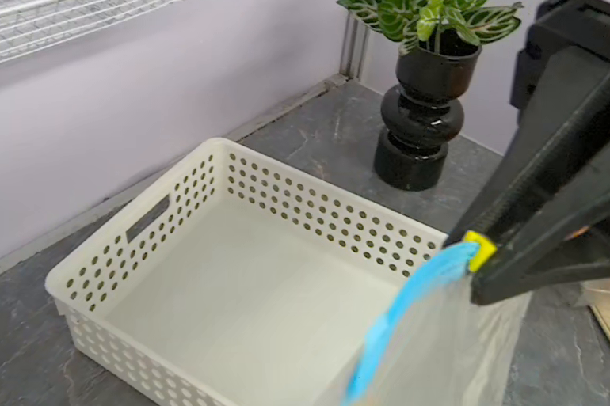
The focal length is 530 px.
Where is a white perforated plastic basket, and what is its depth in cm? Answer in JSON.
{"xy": [233, 283], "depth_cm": 55.6}
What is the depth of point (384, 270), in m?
0.571
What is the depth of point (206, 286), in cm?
55.1
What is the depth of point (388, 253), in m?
0.563
